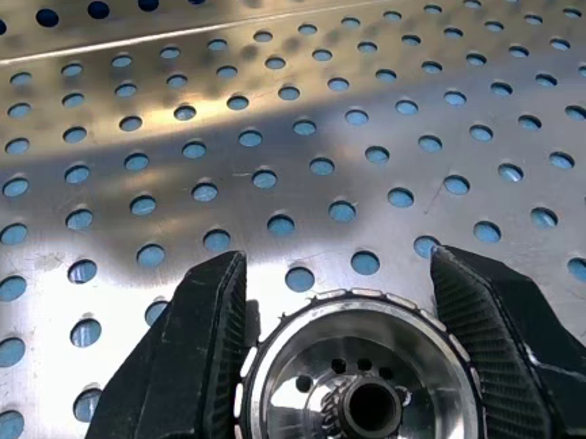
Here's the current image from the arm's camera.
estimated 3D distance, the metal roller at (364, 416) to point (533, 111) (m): 0.112
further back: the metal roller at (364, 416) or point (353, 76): point (353, 76)
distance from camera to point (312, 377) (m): 0.087
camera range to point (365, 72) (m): 0.164
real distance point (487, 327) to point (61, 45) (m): 0.150
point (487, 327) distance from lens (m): 0.079
